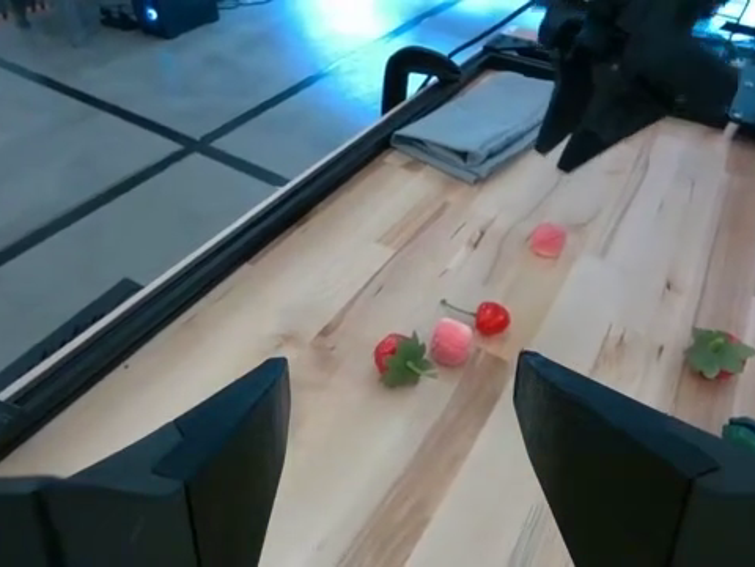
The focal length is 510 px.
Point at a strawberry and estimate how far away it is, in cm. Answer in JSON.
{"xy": [719, 355], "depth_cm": 33.2}
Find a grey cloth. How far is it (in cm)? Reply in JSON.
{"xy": [482, 126], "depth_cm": 55.9}
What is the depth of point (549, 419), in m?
0.089
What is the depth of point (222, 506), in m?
0.068
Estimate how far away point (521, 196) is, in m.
0.500
